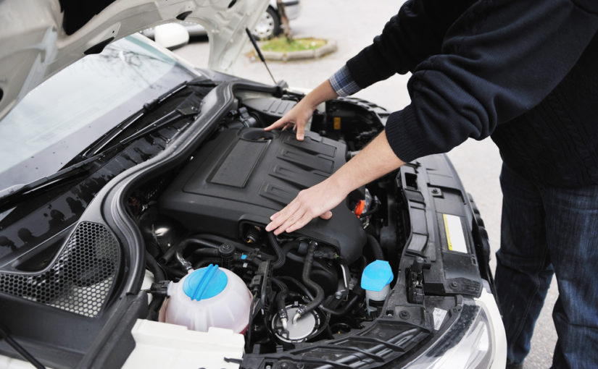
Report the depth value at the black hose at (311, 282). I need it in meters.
Estimated at 1.194 meters.

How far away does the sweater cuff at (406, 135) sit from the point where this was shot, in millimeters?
I'd estimate 1065 millimeters.

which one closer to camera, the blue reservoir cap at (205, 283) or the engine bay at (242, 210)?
The nearer one is the blue reservoir cap.

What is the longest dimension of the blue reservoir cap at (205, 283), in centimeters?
9.1 centimeters.

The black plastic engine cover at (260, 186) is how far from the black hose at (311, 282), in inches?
About 10.7 inches, straight-line.

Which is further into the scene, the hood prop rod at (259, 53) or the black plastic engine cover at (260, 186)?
It's the hood prop rod.

